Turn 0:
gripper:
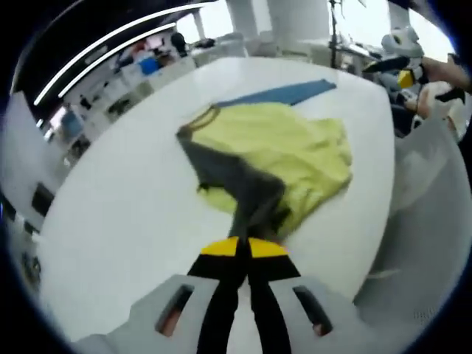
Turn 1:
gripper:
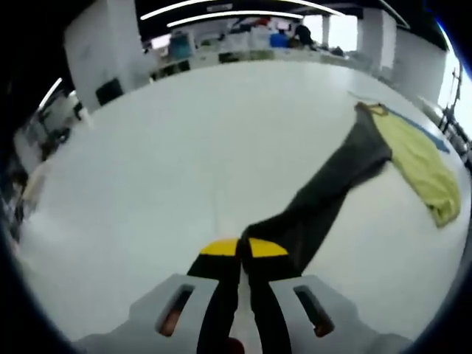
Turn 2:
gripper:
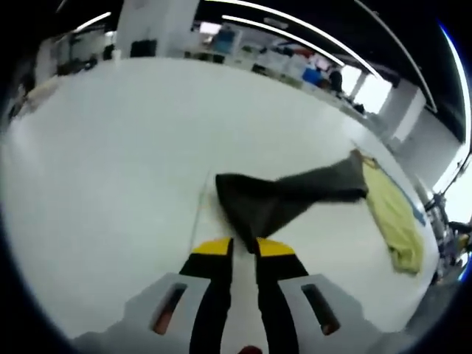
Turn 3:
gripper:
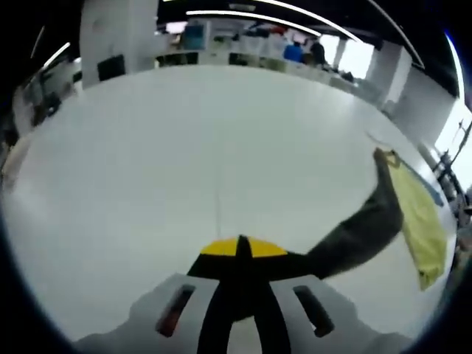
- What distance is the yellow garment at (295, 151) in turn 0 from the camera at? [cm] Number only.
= 26.8
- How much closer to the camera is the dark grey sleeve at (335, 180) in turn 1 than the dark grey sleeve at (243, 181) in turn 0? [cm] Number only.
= 8.8
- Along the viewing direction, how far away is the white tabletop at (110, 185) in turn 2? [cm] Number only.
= 11.8
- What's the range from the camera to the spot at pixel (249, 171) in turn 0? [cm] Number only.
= 26.0
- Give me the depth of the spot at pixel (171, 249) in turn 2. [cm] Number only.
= 10.5
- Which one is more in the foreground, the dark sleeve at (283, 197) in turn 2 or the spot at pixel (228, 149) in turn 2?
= dark sleeve at (283, 197) in turn 2
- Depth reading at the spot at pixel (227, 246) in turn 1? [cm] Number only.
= 9.7
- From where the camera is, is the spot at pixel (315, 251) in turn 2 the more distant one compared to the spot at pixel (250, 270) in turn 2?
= Yes.
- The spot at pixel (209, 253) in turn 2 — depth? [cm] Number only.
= 8.5
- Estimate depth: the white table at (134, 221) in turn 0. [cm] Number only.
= 25.9
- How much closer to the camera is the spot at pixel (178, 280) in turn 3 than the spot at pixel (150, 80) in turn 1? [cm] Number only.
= 203.8
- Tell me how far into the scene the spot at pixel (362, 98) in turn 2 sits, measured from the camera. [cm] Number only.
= 385.1
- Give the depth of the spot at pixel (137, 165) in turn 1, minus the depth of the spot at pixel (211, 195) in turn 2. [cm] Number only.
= 5.7
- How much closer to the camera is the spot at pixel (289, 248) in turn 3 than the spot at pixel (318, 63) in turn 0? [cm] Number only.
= 153.3
